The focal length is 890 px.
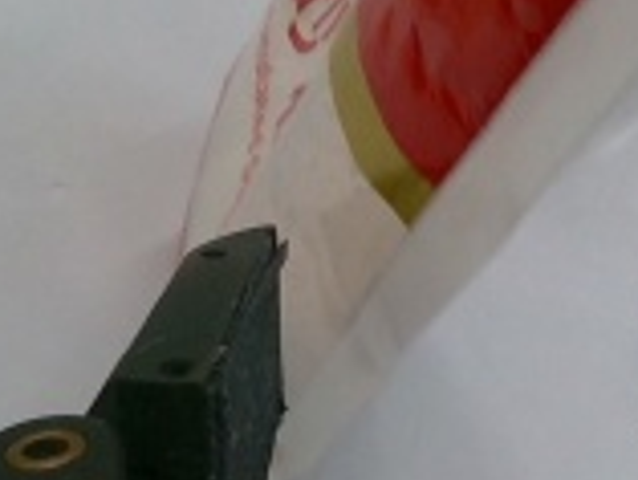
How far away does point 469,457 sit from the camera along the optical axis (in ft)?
0.73

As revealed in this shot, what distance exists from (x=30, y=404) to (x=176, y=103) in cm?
9.6

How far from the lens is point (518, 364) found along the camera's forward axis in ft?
0.79

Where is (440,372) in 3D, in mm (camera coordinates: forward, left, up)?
(233, -33, -35)

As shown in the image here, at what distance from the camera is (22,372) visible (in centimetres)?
20.5

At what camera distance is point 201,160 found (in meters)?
0.24

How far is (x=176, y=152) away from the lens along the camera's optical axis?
0.25 meters

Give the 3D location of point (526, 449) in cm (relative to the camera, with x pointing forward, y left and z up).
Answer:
(22.7, -5.5, -5.5)

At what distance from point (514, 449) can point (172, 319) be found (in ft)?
0.53

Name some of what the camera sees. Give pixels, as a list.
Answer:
- pouch (477, 6)

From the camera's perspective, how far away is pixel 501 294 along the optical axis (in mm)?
250

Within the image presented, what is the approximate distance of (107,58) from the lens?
25.8 cm

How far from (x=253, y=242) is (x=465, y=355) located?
0.14 m

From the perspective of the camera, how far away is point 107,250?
0.23 metres

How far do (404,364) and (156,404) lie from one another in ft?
0.53
